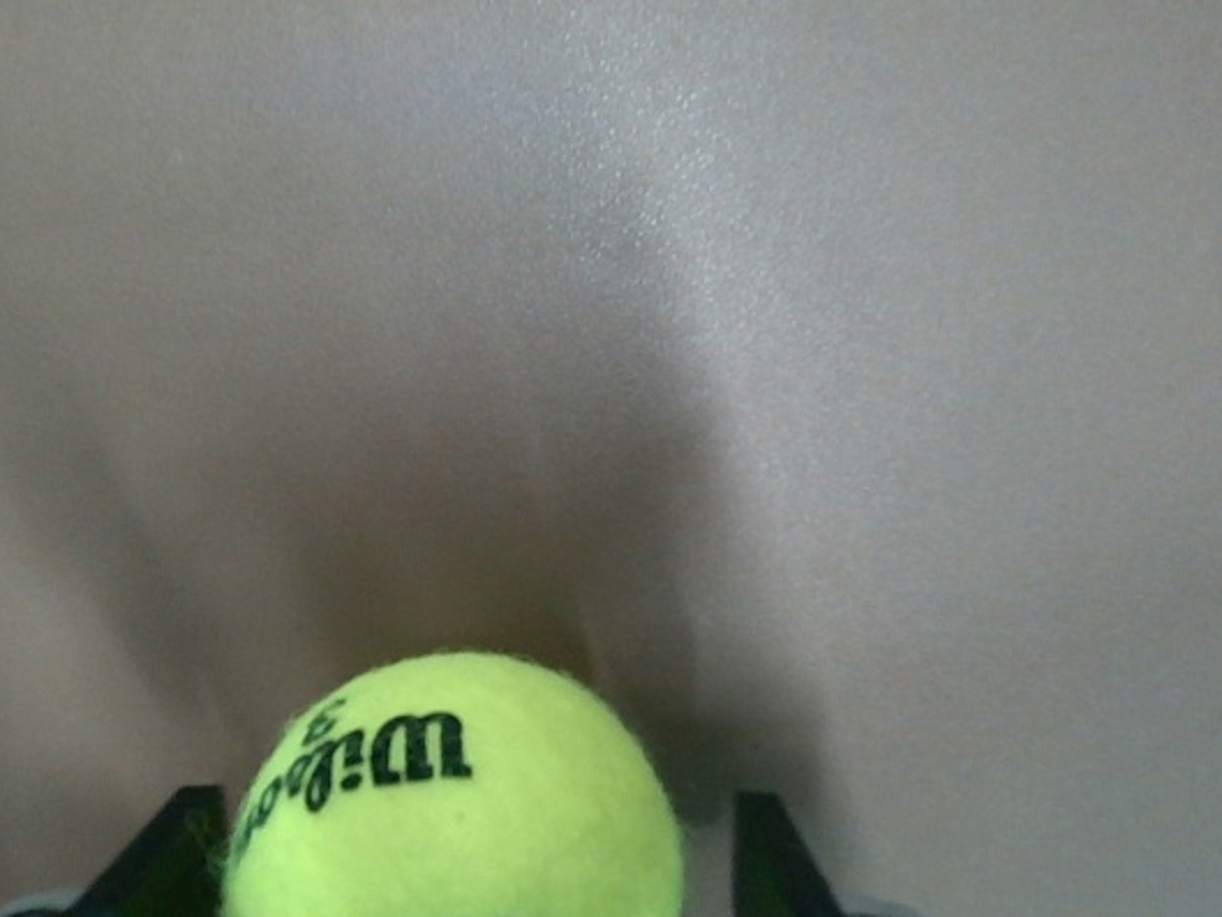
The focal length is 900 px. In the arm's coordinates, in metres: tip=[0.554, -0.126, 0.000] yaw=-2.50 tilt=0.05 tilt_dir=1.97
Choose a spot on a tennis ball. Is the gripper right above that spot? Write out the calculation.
Tennis ball: pixel (453, 869)
Where the gripper would land: (490, 808)
Offset right in the picture ≈ 0.000 m
Offset up in the picture ≈ 0.021 m (measured in the arm's xy plane; from this camera angle, the point appears below the landing spot)
Picture right, in the arm's axes = (cos(yaw), sin(yaw)) = (cos(-2.50), sin(-2.50)) = (-0.801, -0.598)
Picture up, in the arm's axes = (-sin(yaw), cos(yaw)) = (0.598, -0.801)
Move = offset right × picture right + offset up × picture up = 0.000 × (-0.801, -0.598) + 0.021 × (0.598, -0.801) = (0.013, -0.017) m
Target = tip + move = (0.554, -0.126) + (0.013, -0.017) = (0.567, -0.143) m
Length of the move = √(0.013² + (-0.017)²) = 0.021 m
Lined up (within 0.02 m)? 0.021 ≥ 0.02, so no
